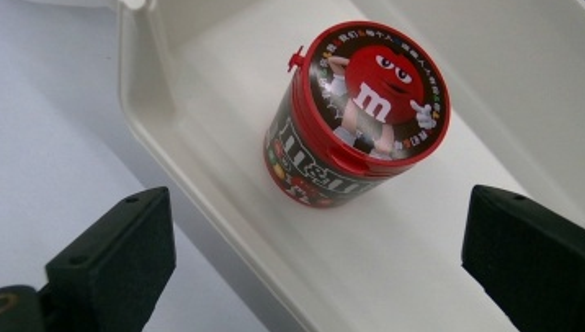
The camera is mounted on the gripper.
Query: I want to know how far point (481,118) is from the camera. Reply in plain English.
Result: It's 0.254 m away.
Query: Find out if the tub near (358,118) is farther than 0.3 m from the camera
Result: nope
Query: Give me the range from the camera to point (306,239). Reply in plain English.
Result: 0.193 m, roughly.
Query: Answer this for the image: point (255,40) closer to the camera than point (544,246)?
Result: nope
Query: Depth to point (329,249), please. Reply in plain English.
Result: It's 0.195 m away.
